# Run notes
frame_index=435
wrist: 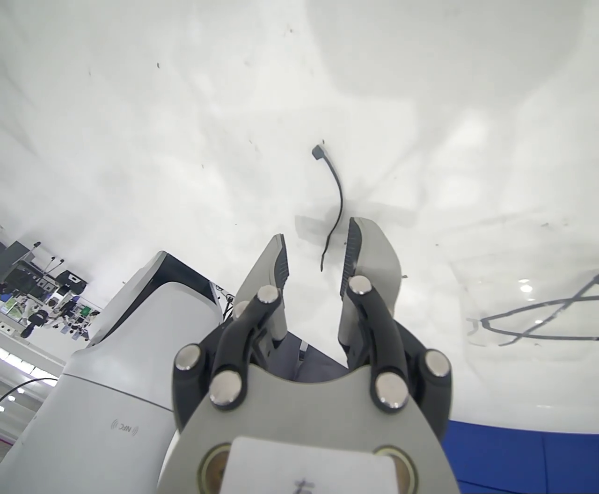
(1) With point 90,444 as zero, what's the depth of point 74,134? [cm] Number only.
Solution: -12.4
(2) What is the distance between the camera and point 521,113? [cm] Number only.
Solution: 6.5
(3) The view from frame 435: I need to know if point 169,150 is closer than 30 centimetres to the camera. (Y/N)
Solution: Y
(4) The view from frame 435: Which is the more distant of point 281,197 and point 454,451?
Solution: point 454,451
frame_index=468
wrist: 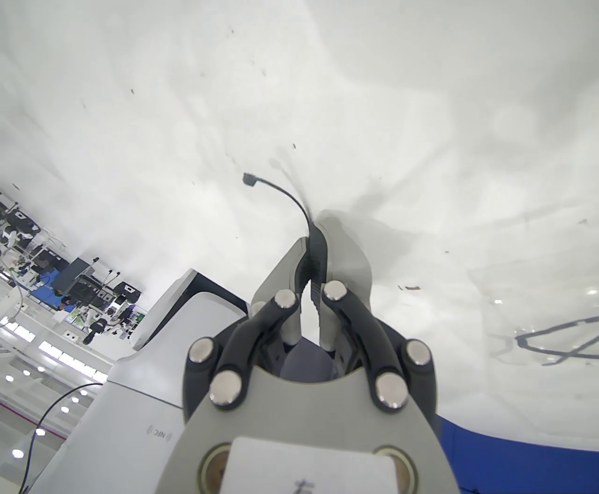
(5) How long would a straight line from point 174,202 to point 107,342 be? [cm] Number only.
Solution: 585.9
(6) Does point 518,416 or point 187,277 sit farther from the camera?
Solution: point 187,277
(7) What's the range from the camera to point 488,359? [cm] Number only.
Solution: 15.0
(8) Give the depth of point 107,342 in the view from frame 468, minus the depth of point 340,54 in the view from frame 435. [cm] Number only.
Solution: 401.0
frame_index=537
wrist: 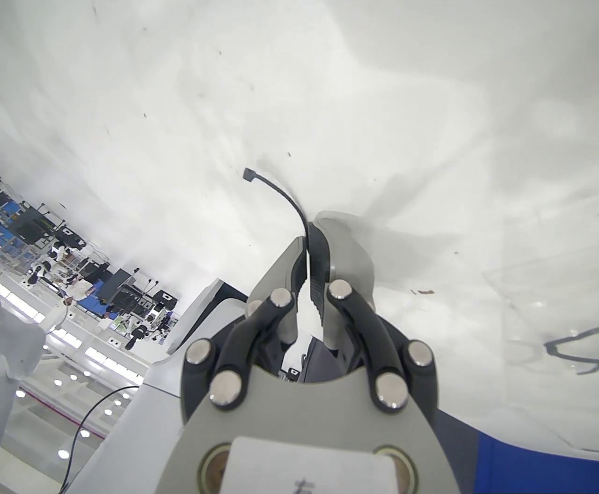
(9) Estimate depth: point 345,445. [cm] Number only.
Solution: 4.8
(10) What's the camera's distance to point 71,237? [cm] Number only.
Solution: 344.3
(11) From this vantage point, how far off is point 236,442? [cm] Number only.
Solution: 4.6
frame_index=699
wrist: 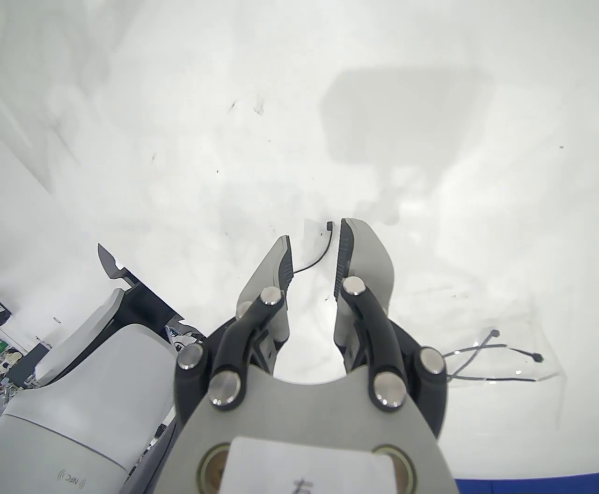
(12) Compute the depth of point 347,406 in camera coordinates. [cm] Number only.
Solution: 5.5
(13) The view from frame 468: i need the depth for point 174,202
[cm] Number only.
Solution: 15.0
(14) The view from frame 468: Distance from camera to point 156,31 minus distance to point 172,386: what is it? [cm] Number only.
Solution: -28.1
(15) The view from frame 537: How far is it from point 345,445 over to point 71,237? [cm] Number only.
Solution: 520.3
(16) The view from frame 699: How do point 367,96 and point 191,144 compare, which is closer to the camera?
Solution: point 367,96
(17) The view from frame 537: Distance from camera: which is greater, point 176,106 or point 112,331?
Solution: point 112,331
